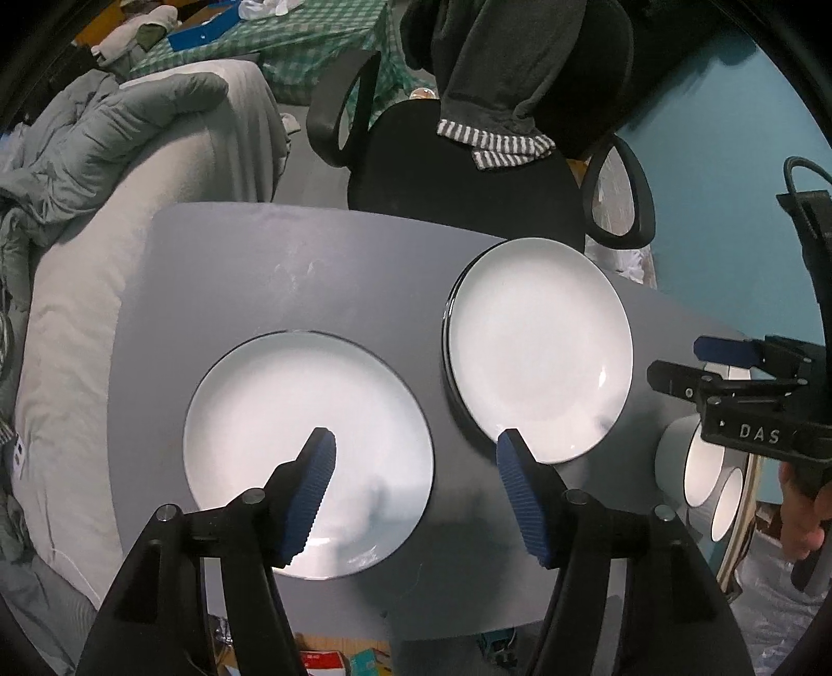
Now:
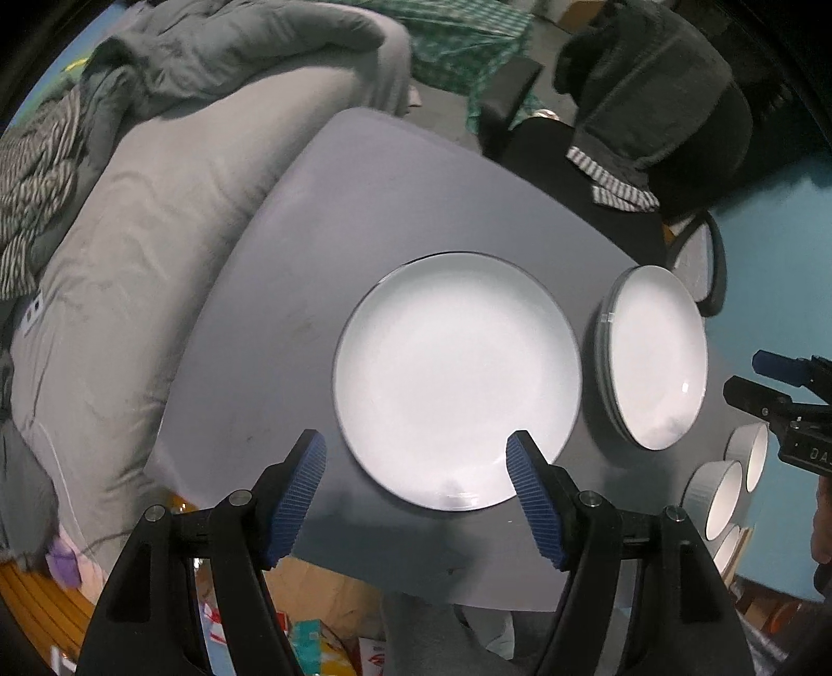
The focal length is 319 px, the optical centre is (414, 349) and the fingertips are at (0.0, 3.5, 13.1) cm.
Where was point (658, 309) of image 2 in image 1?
[544, 286]
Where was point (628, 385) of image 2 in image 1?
[518, 396]
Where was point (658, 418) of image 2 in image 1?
[574, 421]
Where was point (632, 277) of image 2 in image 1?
[484, 264]
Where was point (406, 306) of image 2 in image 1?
[243, 392]
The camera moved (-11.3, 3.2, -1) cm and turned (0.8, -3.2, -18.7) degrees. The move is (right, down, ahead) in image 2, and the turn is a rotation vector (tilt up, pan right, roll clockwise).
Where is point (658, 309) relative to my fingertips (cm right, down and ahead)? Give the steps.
Match in image 1: (544, 286)
Lens distortion: too large to triangulate
Estimated depth: about 23.3 cm
Right of the camera: about 22.7 cm
Down from the camera: about -3.8 cm
From the fingertips = (right, down, depth) - fingertips = (22.7, -3.8, 23.3) - (0.0, 3.5, 13.1) = (22.7, -7.3, 10.2) cm
Between the fingers? no
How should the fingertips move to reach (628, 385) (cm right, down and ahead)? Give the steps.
Match in image 1: (518, 396)
Lens distortion: too large to triangulate
Estimated depth: about 23.4 cm
Right of the camera: about 18.8 cm
Down from the camera: about 3.1 cm
From the fingertips = (right, down, depth) - fingertips = (18.8, 3.1, 23.4) - (0.0, 3.5, 13.1) = (18.8, -0.4, 10.3) cm
Between the fingers? no
